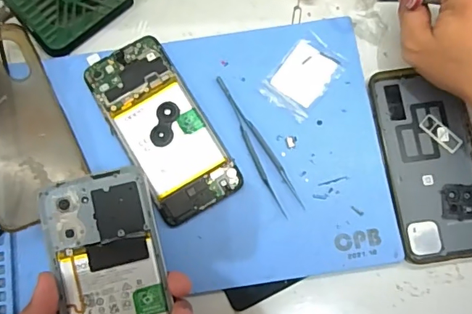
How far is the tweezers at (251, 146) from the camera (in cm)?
38.5
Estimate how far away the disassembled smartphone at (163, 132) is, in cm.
38.5
